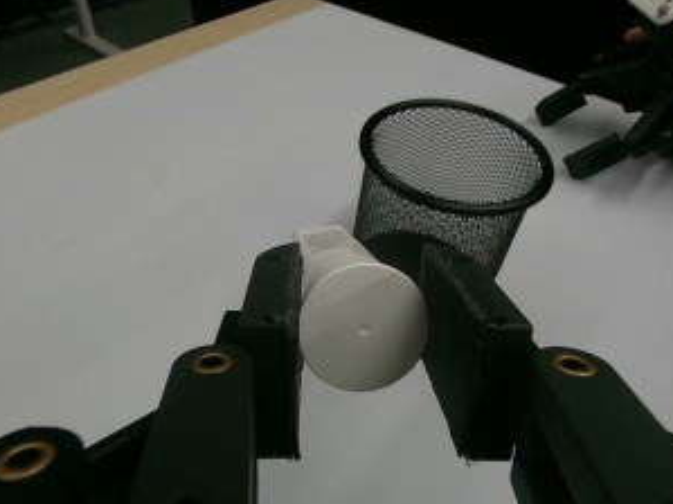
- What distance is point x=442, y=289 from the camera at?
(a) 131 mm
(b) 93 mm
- (b)
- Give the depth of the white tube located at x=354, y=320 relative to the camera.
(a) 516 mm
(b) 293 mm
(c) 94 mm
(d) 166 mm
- (c)
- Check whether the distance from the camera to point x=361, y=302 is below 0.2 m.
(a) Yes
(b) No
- (a)
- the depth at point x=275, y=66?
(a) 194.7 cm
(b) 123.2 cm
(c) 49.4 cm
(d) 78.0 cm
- (c)
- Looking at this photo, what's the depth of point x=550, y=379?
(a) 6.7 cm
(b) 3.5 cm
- (a)
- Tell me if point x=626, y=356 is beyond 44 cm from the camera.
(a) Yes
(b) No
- (b)
